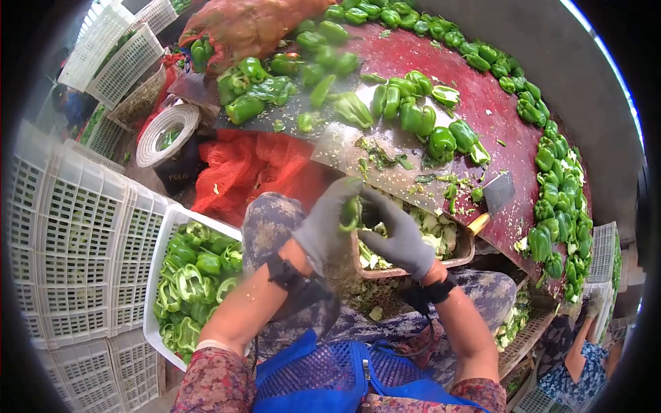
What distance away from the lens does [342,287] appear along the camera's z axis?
0.73 m

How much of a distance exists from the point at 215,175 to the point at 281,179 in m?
0.25

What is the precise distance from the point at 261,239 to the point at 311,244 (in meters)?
0.09

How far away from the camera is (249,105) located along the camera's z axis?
0.52 metres

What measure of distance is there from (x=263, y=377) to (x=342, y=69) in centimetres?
77.4

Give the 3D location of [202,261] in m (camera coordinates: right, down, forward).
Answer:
(-0.348, 0.121, 0.500)

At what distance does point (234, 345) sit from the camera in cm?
24.9

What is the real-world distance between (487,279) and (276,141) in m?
0.68

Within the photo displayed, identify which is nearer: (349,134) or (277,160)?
(349,134)

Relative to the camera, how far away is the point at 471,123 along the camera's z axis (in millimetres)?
529

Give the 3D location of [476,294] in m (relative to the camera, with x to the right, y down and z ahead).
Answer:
(0.316, 0.164, 0.353)

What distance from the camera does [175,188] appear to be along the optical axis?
0.78 m

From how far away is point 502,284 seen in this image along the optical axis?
316 millimetres

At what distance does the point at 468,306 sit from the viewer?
26.4 centimetres

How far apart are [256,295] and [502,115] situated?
0.96m

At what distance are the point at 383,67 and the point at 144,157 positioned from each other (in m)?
0.93

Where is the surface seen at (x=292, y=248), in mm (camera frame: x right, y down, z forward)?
(-53, 43, 298)

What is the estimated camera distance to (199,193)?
0.65 meters

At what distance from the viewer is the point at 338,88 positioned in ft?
1.84
